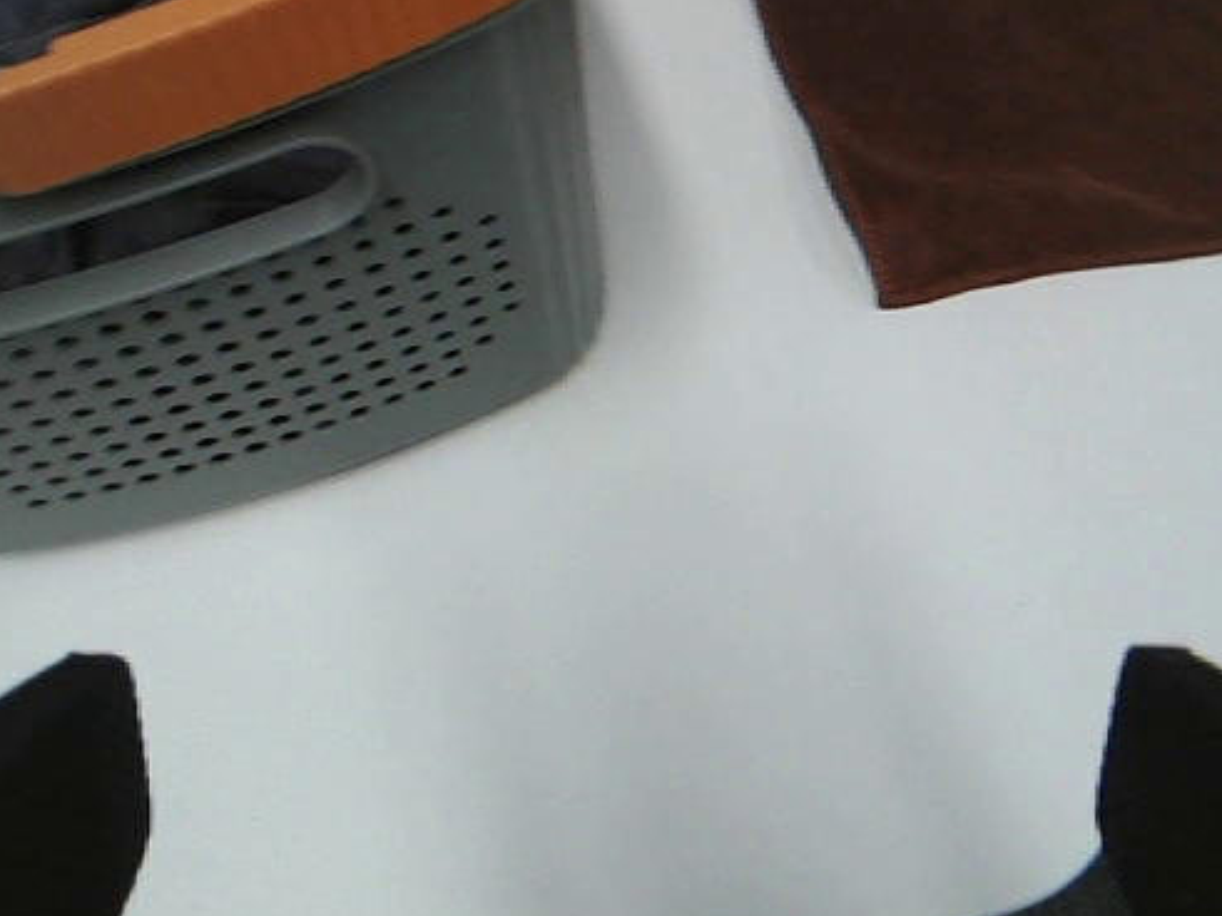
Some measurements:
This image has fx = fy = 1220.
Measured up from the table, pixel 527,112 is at 0.132 metres.
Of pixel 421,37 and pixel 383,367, pixel 421,37 is higher.
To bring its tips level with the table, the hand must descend 0.227 metres.
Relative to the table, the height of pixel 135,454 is 0.055 metres.
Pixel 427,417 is 0.019 metres above the table.
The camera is 0.347 metres above the table.
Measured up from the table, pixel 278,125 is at 0.164 metres.
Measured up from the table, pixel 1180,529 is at 0.000 metres.
